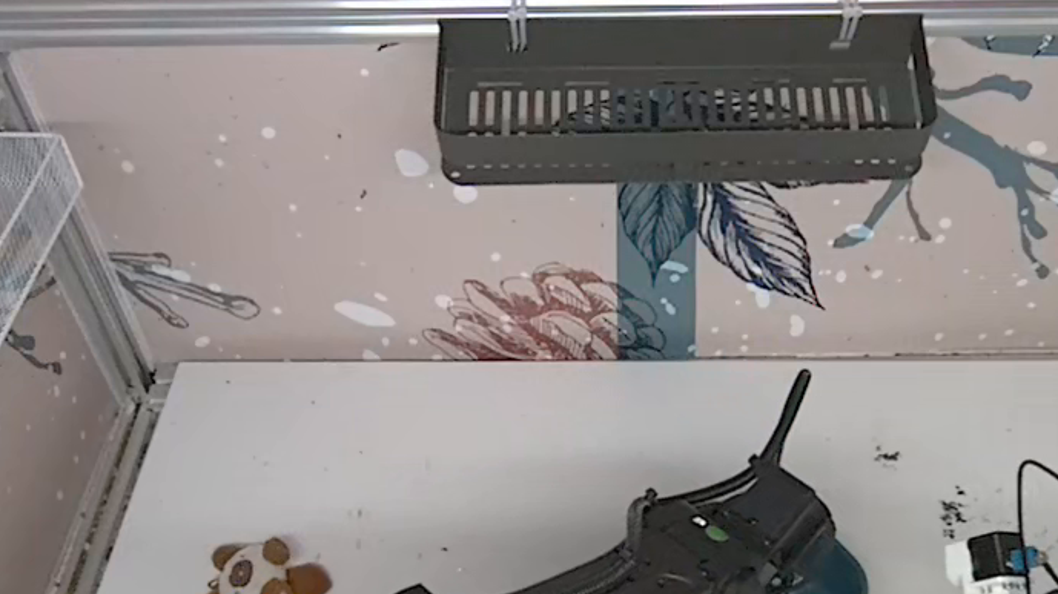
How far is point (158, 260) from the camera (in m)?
1.172
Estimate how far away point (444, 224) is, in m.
1.146
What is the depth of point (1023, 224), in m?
1.155
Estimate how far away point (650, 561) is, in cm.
67.8
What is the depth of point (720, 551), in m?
0.715
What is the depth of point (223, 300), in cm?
121.4
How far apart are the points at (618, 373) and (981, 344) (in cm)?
41.5
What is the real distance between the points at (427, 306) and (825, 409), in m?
0.446
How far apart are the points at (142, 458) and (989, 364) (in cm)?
93.2
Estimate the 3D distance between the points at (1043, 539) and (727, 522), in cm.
45.7
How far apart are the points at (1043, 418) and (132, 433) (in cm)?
99.2
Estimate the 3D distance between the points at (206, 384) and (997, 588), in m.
0.877
